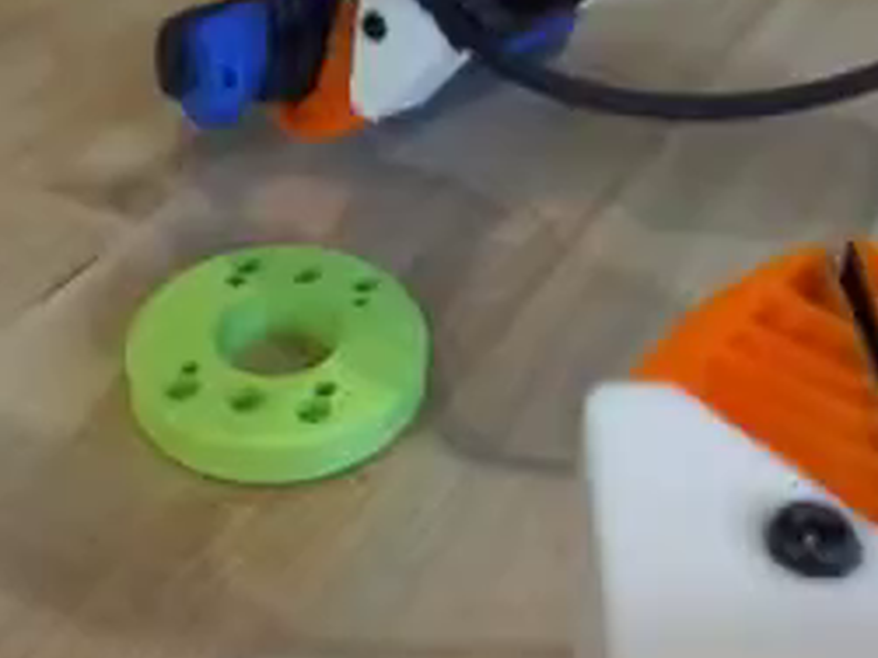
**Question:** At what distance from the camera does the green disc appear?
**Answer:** The green disc sits about 400 millimetres away.

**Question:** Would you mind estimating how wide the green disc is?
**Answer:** Looks like 85 millimetres.

